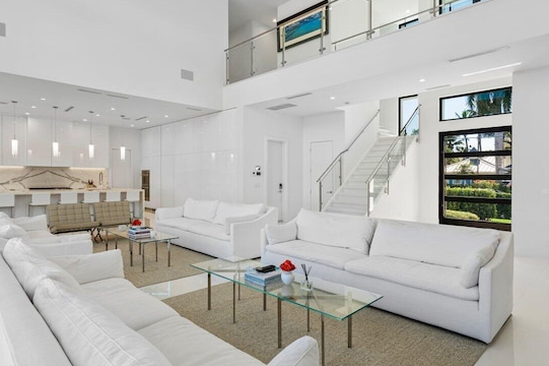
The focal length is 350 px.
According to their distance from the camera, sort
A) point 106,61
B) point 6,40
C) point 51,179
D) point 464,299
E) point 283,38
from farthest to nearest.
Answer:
point 51,179
point 283,38
point 106,61
point 6,40
point 464,299

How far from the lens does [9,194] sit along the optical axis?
7143mm

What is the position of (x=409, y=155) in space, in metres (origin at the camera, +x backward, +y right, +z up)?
(-9.99, 3.78, 0.78)

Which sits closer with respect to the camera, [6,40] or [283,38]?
[6,40]

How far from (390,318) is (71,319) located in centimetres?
310

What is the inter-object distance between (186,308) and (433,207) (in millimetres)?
8395

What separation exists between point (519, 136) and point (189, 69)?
6864 millimetres

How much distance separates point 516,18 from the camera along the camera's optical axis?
4688 millimetres

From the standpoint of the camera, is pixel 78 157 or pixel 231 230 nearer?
pixel 231 230

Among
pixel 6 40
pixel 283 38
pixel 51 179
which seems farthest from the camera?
pixel 51 179

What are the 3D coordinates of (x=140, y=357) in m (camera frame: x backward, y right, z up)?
(-1.01, -0.40, -0.52)

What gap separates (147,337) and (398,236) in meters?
3.10

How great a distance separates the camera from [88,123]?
10991 millimetres

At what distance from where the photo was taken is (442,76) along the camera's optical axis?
20.4ft

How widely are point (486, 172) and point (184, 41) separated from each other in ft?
27.4

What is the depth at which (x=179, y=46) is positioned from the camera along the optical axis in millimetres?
8055

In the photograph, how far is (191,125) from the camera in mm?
10131

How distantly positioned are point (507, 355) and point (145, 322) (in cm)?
285

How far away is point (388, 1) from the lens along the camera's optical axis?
20.8ft

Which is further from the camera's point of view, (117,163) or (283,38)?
(117,163)

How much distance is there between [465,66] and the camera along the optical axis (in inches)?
224

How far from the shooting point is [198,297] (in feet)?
13.4

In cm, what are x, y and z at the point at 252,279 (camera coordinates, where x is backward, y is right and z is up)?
(-320, -21, -89)
